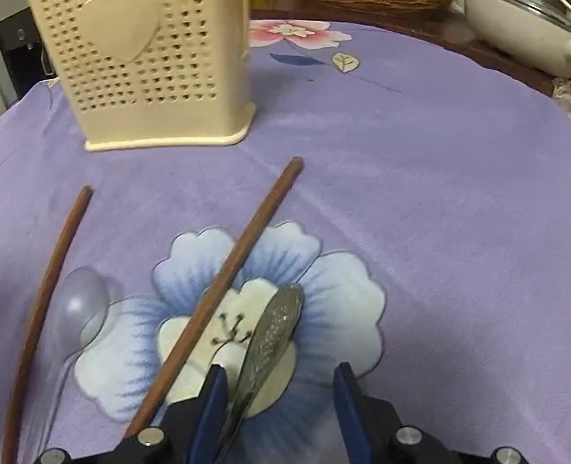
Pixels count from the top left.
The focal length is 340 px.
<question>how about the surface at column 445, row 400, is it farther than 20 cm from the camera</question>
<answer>no</answer>
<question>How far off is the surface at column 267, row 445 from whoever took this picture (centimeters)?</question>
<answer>Somewhere near 10.2 cm.</answer>
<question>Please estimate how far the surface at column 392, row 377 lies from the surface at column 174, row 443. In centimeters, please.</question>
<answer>It's about 8.5 cm.</answer>
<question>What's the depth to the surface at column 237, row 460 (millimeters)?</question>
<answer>Estimated at 98 mm.</answer>
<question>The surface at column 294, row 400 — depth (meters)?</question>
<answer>Looks like 0.114 m.</answer>
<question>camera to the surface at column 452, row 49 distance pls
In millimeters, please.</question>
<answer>That's 484 mm.</answer>
